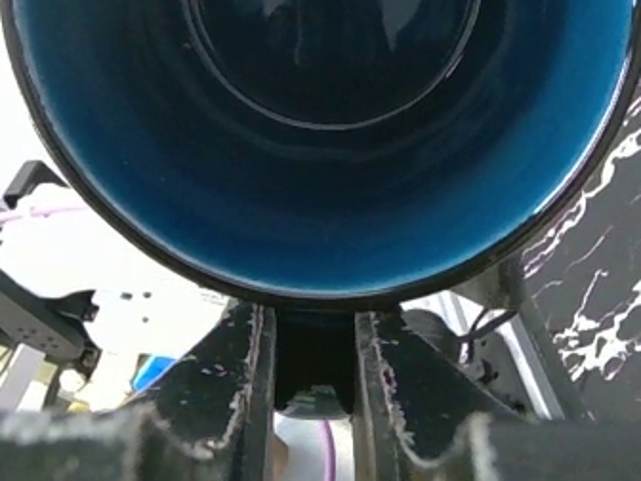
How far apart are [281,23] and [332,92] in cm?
1.8

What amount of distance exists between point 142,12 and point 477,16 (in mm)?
65

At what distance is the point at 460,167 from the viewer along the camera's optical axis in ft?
0.437

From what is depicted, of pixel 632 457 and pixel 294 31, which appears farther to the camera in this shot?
pixel 294 31

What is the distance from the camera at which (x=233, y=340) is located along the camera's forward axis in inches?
4.10

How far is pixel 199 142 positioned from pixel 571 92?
2.72 inches

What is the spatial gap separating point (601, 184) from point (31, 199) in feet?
1.490

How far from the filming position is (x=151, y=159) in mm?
131

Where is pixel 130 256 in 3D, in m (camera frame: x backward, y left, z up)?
(-0.431, 0.109, -0.009)

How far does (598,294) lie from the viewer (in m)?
0.576

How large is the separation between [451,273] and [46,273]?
0.396 metres

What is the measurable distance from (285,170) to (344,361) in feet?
0.137

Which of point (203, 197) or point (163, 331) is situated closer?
point (203, 197)

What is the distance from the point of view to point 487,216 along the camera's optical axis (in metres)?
0.118

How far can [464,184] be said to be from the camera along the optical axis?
0.128 metres

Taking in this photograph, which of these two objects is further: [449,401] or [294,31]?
[294,31]

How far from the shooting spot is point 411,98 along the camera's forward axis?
156 mm

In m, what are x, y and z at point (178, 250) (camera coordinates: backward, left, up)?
(-0.118, 0.022, -0.001)

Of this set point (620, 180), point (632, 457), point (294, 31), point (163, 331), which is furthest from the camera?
point (620, 180)

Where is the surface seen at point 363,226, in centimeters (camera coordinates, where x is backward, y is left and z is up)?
(-13.2, -0.8, 0.3)

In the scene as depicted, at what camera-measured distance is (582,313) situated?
0.580m

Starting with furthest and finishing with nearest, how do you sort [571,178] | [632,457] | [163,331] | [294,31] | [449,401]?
1. [163,331]
2. [294,31]
3. [571,178]
4. [449,401]
5. [632,457]

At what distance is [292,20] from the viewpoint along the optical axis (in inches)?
6.09
